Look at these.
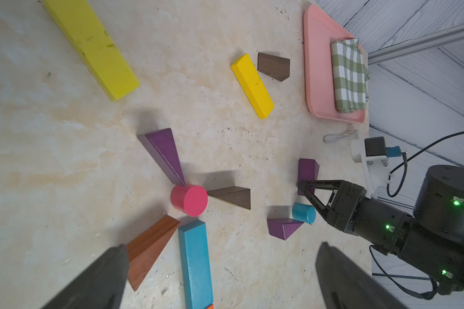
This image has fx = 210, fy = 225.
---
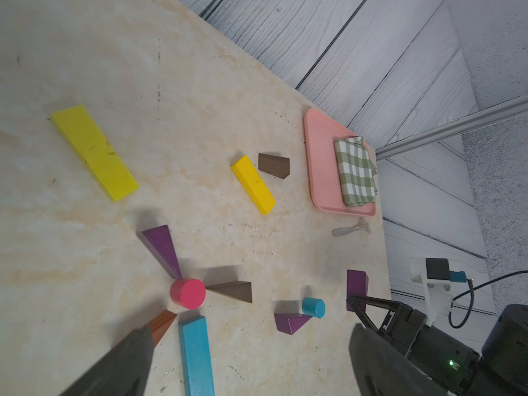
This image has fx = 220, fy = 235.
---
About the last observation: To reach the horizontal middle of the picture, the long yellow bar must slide right.
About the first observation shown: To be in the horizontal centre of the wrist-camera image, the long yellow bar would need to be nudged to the right.
